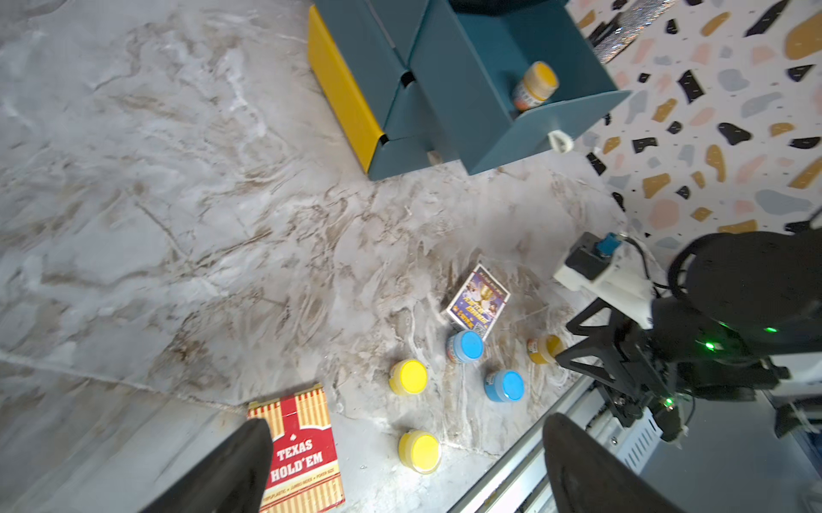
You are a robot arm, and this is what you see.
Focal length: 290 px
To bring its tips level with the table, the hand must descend 21.7 cm.
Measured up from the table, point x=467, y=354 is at 3.1 cm.
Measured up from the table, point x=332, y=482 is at 2.0 cm.
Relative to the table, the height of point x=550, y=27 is 19.9 cm.
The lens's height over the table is 31.7 cm.
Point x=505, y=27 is 16.9 cm above the table.
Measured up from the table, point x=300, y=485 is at 2.0 cm.
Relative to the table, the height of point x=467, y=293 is 1.7 cm.
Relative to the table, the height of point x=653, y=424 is 0.0 cm.
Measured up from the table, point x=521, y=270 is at 0.0 cm.
